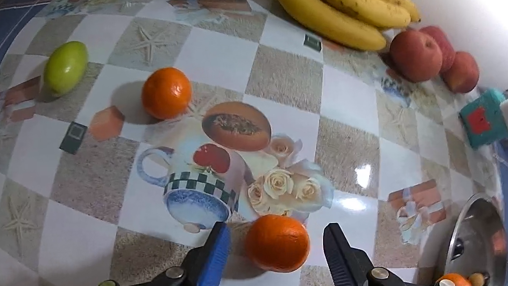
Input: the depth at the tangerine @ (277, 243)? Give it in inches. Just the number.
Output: 4.9
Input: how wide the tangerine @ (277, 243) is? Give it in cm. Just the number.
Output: 3.9
